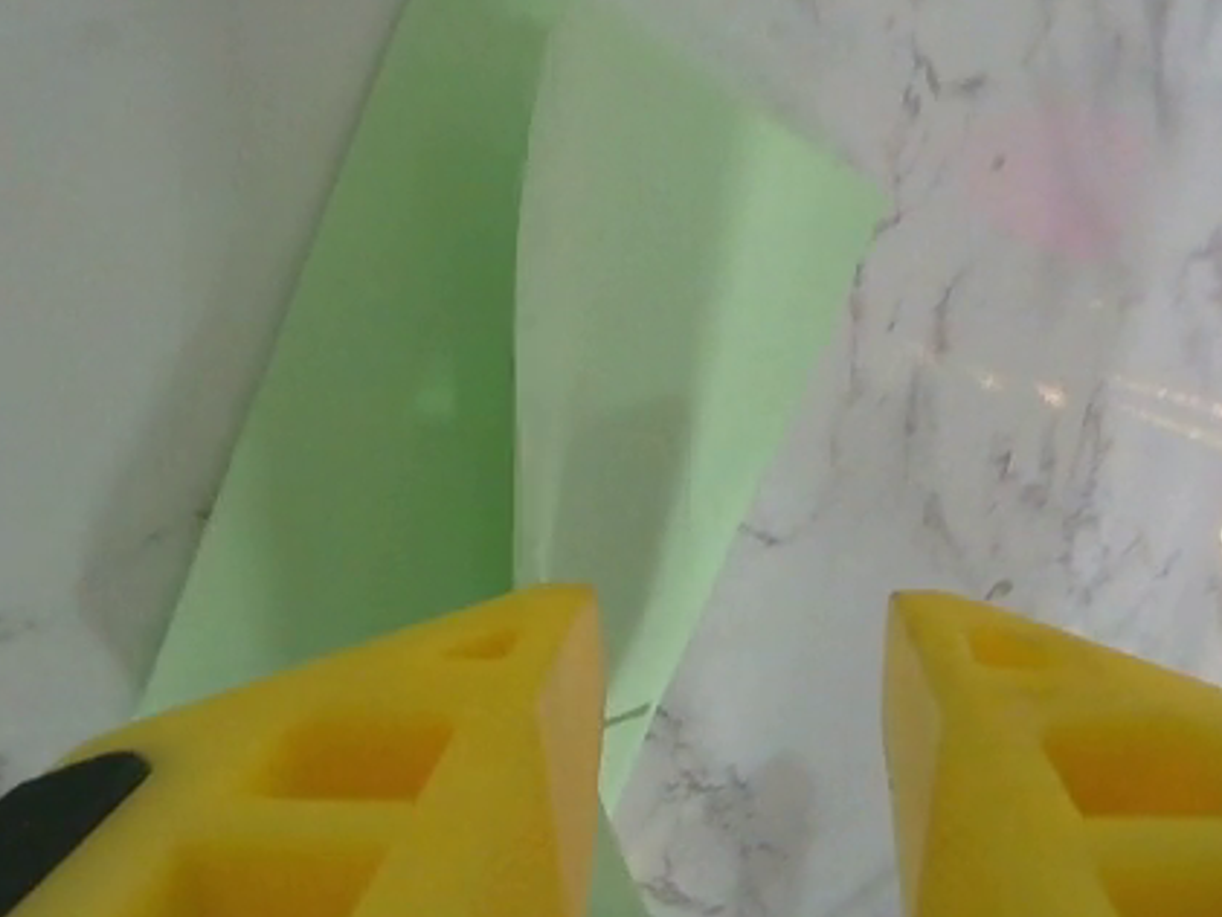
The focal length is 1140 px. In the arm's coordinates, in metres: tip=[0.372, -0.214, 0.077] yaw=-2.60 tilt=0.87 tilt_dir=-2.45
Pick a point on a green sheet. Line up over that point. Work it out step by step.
Green sheet: at (393, 500)
Where the gripper would land: (319, 395)
Gap right in the picture ≈ 0.008 m
Gap up in the picture ≈ -0.019 m
Picture right, in the arm's axes = (cos(yaw), sin(yaw)) = (cos(-2.60), sin(-2.60)) = (-0.857, -0.516)
Picture up, in the arm's axes = (-sin(yaw), cos(yaw)) = (0.516, -0.857)
Move = gap right × picture right + gap up × picture up = 0.008 × (-0.857, -0.516) + (-0.019) × (0.516, -0.857) = (-0.017, 0.012) m
Target = tip + move = (0.372, -0.214) + (-0.017, 0.012) = (0.355, -0.202) m
Length of the move = √((-0.017)² + 0.012²) = 0.021 m
Already lined up (within 0.02 m)? 0.021 ≥ 0.02, so no
